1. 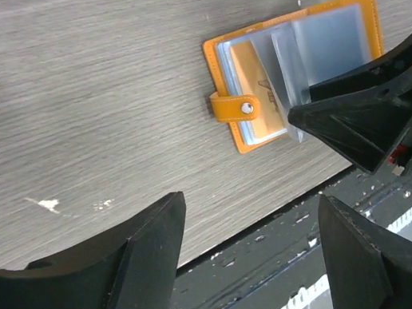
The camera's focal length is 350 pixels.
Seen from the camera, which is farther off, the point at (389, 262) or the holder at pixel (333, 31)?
The holder at pixel (333, 31).
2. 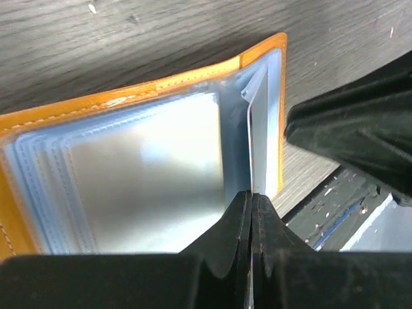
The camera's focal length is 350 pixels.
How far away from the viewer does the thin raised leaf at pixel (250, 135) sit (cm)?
About 16.1 centimetres.
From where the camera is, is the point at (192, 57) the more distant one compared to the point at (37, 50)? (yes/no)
Yes.
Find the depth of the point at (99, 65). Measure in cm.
About 13.3 centimetres.
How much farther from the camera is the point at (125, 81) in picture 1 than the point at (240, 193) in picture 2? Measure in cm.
12.6 centimetres.
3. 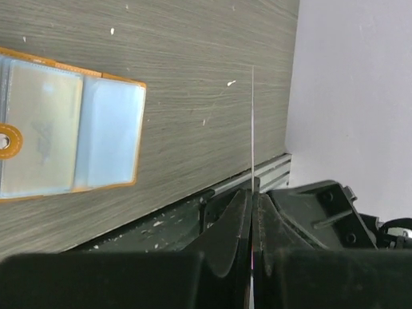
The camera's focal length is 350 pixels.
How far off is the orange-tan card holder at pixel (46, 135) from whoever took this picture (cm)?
About 27.1 centimetres.
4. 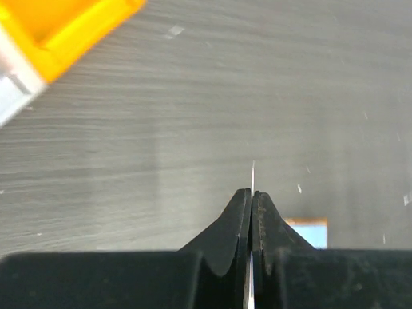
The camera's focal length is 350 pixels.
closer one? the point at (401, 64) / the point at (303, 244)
The point at (303, 244).
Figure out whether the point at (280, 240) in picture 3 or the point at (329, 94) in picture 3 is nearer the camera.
The point at (280, 240) in picture 3.
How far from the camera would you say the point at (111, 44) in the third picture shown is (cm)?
About 32.3 centimetres.
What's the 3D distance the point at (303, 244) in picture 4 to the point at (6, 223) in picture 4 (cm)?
About 29.0 centimetres.
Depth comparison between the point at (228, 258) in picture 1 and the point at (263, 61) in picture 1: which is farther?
The point at (228, 258) in picture 1.
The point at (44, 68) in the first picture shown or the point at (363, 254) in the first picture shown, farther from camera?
The point at (44, 68) in the first picture shown.
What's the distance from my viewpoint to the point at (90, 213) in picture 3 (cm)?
About 33.6 centimetres.
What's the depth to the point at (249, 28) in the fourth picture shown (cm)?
About 42.4 centimetres.
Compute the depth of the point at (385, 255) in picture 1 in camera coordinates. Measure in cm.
About 7.3 centimetres.
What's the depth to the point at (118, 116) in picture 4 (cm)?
About 34.9 centimetres.
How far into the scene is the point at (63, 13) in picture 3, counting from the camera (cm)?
About 28.0 centimetres.
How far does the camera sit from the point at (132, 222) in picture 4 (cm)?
About 34.6 centimetres.
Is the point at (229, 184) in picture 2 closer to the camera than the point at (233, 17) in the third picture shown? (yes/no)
Yes.
